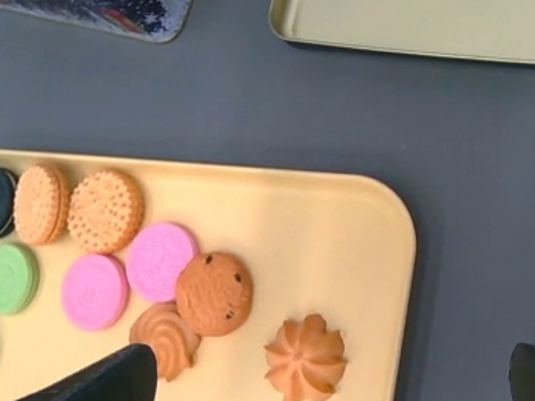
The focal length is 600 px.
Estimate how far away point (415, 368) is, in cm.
28.2
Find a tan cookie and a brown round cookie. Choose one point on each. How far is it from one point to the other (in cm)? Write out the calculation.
Tan cookie: pixel (107, 198), depth ≈ 33.6 cm
Brown round cookie: pixel (215, 287), depth ≈ 30.9 cm
Offset across the image ≈ 8.3 cm
Depth offset = 33.6 - 30.9 = 2.7 cm
Distance = sqrt(offset across the image^2 + depth offset^2) = sqrt(8.3^2 + 2.7^2) = 8.7 cm
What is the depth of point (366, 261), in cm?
29.3
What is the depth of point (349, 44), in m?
0.306
